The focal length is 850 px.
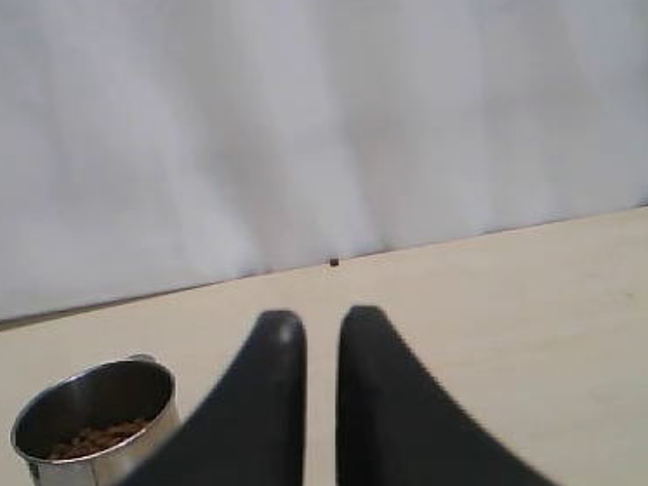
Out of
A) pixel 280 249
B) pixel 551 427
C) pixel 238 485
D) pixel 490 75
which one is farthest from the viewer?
pixel 280 249

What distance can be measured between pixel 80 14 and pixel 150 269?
22.0 cm

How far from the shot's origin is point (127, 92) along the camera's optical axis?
655 millimetres

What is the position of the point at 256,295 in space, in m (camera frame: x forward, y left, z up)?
(0.698, 0.055, -0.043)

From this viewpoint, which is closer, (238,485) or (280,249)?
(238,485)

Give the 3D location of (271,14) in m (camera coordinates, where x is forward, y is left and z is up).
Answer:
(0.635, 0.039, 0.172)

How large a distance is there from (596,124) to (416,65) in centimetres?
15.6

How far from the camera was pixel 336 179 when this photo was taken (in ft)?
2.293

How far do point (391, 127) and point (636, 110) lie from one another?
195 millimetres

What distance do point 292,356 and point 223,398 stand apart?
0.013m

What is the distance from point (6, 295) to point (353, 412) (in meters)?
0.685

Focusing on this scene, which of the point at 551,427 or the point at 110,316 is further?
the point at 110,316

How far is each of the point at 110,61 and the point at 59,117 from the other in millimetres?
62

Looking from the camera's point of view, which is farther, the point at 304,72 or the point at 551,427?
the point at 304,72

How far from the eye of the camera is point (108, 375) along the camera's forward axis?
1.561 feet

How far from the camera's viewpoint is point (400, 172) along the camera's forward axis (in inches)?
27.53

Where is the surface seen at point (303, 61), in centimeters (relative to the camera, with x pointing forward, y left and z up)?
(65.3, 1.6, 14.0)

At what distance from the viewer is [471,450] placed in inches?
3.20

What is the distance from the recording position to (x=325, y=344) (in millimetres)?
606

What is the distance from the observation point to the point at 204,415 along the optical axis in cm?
8.6

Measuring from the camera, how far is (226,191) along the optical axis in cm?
69.7

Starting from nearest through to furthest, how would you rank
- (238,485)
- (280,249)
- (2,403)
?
1. (238,485)
2. (2,403)
3. (280,249)

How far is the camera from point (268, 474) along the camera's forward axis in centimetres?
7.5
